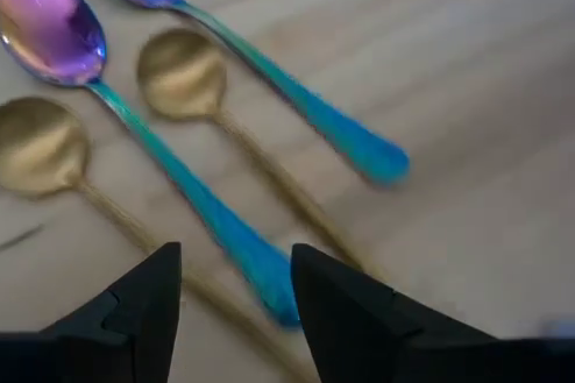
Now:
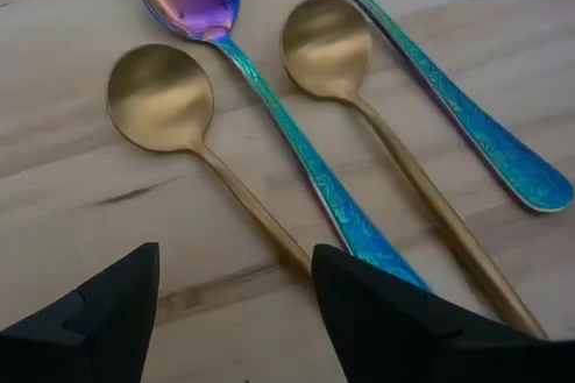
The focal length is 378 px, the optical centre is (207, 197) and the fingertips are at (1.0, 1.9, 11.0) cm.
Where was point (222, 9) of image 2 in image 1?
[88, 53]
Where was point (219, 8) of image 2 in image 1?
[85, 53]
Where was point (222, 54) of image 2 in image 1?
[94, 94]
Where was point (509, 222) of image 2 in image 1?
[360, 197]
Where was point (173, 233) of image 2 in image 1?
[68, 265]
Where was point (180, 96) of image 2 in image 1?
[52, 140]
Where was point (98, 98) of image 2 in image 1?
out of view
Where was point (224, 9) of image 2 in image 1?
[89, 53]
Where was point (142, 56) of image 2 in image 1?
[10, 110]
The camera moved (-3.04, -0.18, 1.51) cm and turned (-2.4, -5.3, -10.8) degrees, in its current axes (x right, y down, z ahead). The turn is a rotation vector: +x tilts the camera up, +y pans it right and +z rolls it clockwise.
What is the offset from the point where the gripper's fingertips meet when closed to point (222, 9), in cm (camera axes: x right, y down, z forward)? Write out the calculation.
Same point in image 1: (88, 53)
Lens distortion: small
Without the rotation = (88, 53) rotated by (2.4, 5.3, 10.8) degrees = (154, 21)
Shift in x = 154 - 222 = -68 px
Pixels from centre = 154 - 207 = -53 px
Depth = (focal length * move right - pixels from centre * move ahead) / shift = (378 * (-3.04) - (-53) * 1.51) / (-68) = (-1149.12 - (-80.03)) / (-68) = -1069.09 / (-68) = 15.7 cm
Right of the camera = (x - centre x) * depth / focal length = (222 - 207) * 15.7 / 378 = 0.6 cm
Down from the camera = (y - centre y) * depth / focal length = (9 - 197) * 15.7 / 378 = -7.8 cm
Offset = (right, down, depth) - fingertips = (0.6, -7.8, 15.7) - (1.0, 1.9, 11.0) = (-0.4, -9.7, 4.7) cm
Between the fingers? no
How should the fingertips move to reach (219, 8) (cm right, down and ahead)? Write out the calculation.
Same point in image 1: (85, 53)
Lens distortion: small
Without the rotation = (85, 53) rotated by (2.4, 5.3, 10.8) degrees = (151, 21)
Shift in x = 151 - 219 = -68 px
Pixels from centre = 151 - 207 = -56 px
Depth = (focal length * move right - pixels from centre * move ahead) / shift = (378 * (-3.04) - (-56) * 1.51) / (-68) = (-1149.12 - (-84.56)) / (-68) = -1064.56 / (-68) = 15.7 cm
Right of the camera = (x - centre x) * depth / focal length = (219 - 207) * 15.7 / 378 = 0.5 cm
Down from the camera = (y - centre y) * depth / focal length = (8 - 197) * 15.7 / 378 = -7.8 cm
Offset = (right, down, depth) - fingertips = (0.5, -7.8, 15.7) - (1.0, 1.9, 11.0) = (-0.5, -9.7, 4.7) cm
Between the fingers? no
